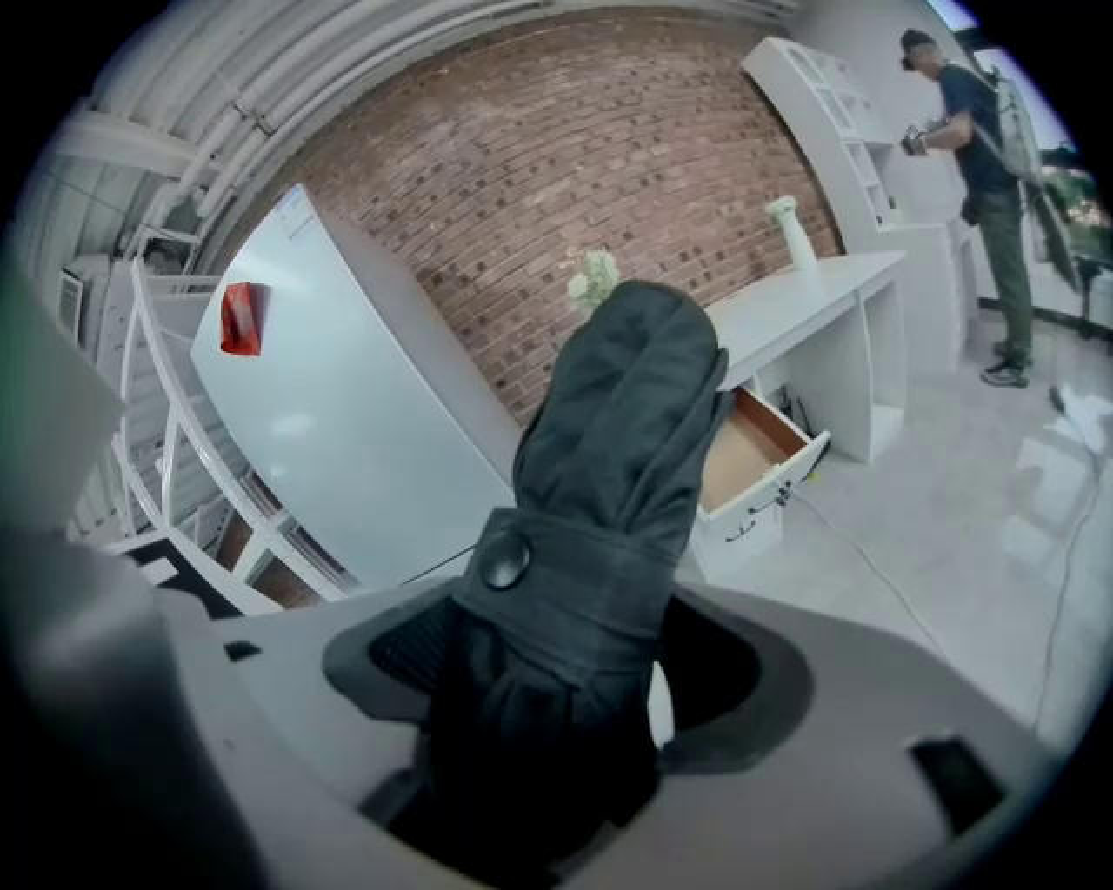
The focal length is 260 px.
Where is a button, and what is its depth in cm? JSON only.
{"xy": [505, 560], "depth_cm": 8.4}
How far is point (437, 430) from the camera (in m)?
0.451
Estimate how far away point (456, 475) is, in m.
0.484
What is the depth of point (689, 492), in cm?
9.1
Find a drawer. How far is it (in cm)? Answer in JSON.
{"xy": [762, 456], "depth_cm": 55.6}
